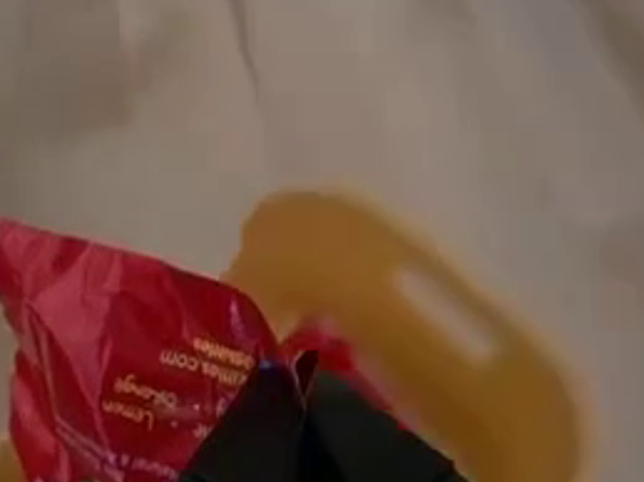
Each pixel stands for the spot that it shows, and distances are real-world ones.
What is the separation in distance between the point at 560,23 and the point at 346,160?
0.11 meters

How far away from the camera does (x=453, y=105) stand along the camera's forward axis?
0.31 meters

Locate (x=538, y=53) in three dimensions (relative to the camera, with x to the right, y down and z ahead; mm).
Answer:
(80, -71, 322)

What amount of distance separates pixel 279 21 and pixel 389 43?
45 mm

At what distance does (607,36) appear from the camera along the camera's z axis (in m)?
0.33

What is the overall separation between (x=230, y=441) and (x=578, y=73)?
0.27 m

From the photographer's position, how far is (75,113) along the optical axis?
11.90 inches

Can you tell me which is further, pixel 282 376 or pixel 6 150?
pixel 6 150

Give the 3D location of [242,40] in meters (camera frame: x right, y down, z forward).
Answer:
(-0.033, -0.080, 0.324)

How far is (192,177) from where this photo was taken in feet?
0.94

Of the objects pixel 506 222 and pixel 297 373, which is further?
pixel 506 222

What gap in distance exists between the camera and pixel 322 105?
1.006ft

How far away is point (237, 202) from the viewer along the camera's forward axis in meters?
0.28

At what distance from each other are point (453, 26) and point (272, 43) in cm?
7.2

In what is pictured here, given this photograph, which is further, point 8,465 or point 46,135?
point 46,135

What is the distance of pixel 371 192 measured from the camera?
0.29 meters

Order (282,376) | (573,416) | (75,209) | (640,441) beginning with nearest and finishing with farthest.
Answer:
(282,376) < (573,416) < (640,441) < (75,209)

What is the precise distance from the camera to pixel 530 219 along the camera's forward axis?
0.922ft

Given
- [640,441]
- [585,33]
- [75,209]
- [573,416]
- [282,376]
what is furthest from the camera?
[585,33]

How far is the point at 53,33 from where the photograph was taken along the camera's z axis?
0.33 m

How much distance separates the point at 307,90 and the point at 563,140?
0.09 m

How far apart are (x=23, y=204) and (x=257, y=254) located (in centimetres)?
10.3

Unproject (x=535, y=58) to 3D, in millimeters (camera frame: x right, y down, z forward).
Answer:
(79, -69, 321)
